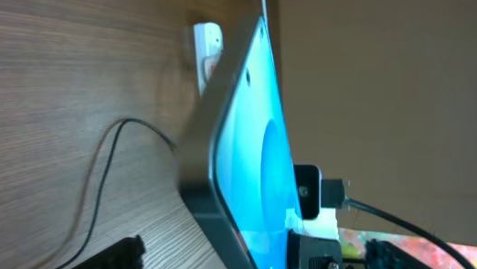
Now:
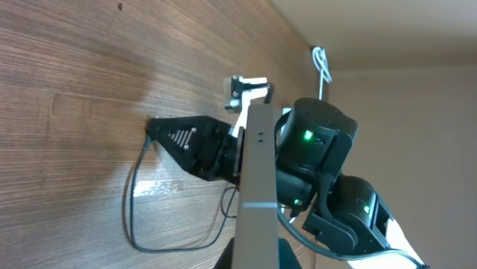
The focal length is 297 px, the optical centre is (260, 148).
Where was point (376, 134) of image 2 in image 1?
[341, 43]
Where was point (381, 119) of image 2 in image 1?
[347, 22]
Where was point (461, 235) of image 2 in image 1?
[447, 157]
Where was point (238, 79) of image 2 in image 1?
out of view
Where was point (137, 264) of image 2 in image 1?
out of view
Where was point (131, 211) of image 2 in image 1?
out of view
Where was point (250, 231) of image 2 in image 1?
moved
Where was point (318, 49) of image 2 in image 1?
out of view
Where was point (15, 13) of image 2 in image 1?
out of view
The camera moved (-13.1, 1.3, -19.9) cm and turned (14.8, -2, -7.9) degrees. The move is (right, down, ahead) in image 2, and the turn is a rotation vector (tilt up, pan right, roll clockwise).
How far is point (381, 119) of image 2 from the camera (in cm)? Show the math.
Match in image 1: (347, 22)
Lens distortion: small
Corrected for the turn = (347, 22) rotated by (-14.8, 2, 7.9) degrees = (363, 117)
Disparity in x = 363 - 381 = -18 px
Pixels from centre = 363 - 260 = 103 px
Depth = (focal length · move right - pixels from centre · move ahead) / disparity = (297 · (-13.1) - 103 · (-19.9)) / (-18) = (-3890.7 - (-2049.7)) / (-18) = -1841 / (-18) = 102.3 cm
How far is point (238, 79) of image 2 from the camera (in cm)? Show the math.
Match in image 1: out of view, so can't triangulate
Depth ≈ 34.4 cm
